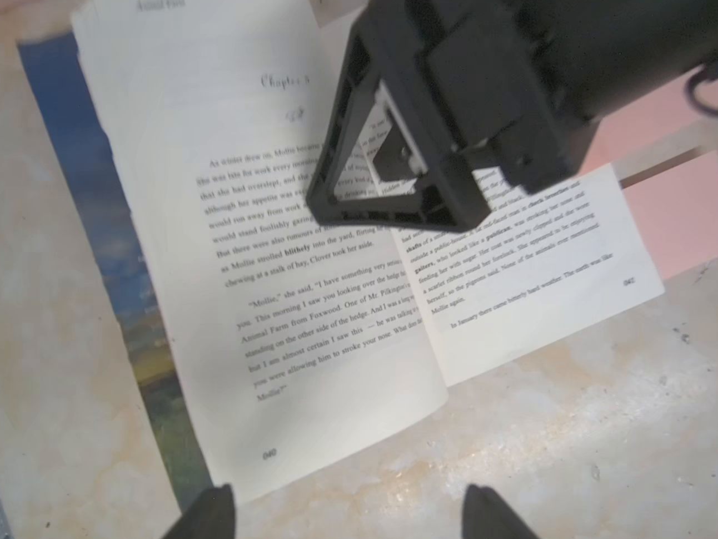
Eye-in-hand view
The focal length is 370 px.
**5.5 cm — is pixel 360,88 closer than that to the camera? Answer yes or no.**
no

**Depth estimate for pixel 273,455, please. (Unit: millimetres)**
150 mm

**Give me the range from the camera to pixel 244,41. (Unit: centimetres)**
16.3 cm

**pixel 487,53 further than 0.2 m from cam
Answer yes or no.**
no

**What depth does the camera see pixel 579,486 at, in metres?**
0.215 m

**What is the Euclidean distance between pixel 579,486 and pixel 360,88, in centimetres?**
22.7 cm

